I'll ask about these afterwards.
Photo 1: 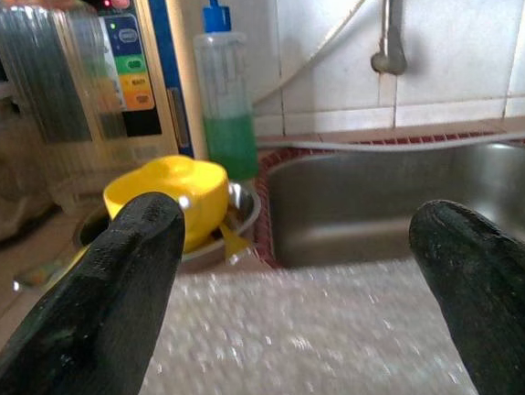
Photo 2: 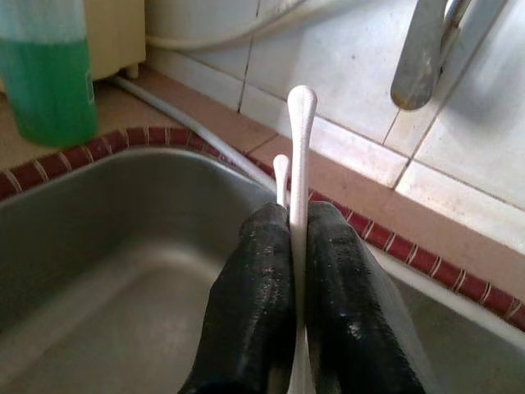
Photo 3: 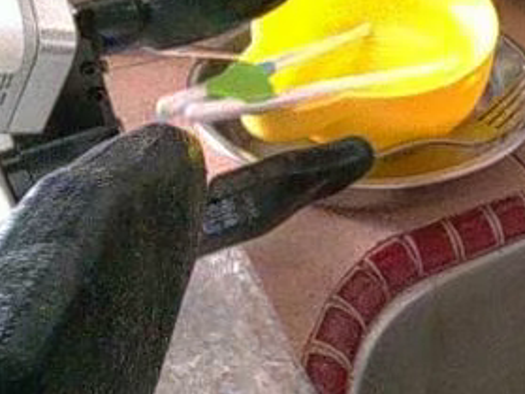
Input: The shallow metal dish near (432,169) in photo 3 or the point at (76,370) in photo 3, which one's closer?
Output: The point at (76,370) in photo 3
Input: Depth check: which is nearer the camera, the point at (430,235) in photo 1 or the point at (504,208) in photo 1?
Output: The point at (430,235) in photo 1
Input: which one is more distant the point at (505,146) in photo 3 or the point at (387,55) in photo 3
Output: The point at (387,55) in photo 3
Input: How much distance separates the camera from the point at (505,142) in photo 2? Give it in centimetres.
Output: Approximately 26.4 cm
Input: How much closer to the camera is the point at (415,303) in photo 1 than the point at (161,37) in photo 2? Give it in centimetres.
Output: 16.9 cm
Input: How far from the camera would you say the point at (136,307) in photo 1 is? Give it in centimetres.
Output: Approximately 7.3 cm
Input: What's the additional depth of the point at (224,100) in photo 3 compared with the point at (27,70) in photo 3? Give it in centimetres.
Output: Approximately 8.6 cm
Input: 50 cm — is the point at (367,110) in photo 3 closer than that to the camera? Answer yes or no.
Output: Yes
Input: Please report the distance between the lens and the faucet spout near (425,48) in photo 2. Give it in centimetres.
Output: Approximately 20.2 cm
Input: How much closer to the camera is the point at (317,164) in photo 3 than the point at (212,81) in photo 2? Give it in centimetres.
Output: 13.5 cm
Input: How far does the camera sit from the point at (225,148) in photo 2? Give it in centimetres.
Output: Approximately 31.4 cm
